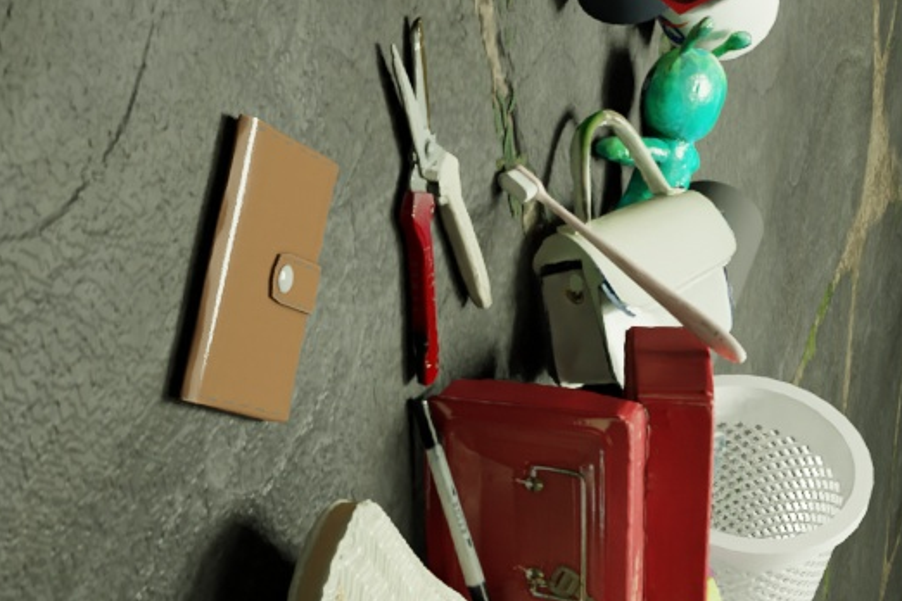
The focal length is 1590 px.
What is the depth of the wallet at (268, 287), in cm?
67.8
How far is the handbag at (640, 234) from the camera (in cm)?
104.8
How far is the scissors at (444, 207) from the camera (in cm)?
84.0
